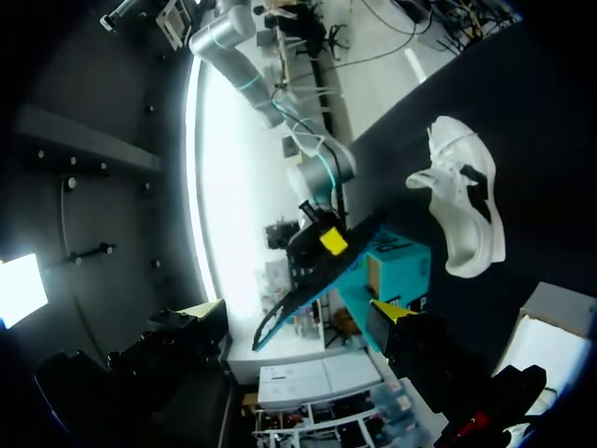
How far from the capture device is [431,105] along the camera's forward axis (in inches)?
11.84

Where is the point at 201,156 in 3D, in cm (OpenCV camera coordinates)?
(-173.1, -130.0, 301.3)

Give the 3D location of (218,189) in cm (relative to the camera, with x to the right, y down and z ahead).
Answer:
(-137.7, -69.3, 310.7)

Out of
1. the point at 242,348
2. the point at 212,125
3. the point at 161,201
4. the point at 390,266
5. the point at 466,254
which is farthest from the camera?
the point at 242,348

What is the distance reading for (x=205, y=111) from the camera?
2.899 metres

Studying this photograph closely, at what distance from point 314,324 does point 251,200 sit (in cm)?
244.9

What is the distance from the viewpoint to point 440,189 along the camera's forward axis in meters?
0.217

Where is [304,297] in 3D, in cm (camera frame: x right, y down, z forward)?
(0.6, 7.7, 21.6)

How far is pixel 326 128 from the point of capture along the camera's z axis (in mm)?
3200

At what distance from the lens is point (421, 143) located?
1.250 ft

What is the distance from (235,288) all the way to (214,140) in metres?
2.706

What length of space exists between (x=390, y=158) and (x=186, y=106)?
3.412 metres

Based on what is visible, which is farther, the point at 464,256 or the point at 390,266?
the point at 390,266

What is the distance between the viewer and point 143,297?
208.1 cm

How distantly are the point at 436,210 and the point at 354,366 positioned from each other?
3273 mm

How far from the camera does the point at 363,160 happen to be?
0.731 meters

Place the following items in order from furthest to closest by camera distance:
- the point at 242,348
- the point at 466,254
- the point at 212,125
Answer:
the point at 242,348 > the point at 212,125 > the point at 466,254

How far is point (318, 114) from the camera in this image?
3141 mm

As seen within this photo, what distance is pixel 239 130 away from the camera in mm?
3000

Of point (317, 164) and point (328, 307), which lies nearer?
point (317, 164)

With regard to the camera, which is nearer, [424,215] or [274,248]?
[424,215]

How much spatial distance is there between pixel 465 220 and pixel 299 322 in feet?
11.630

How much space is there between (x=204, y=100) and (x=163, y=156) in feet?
4.427
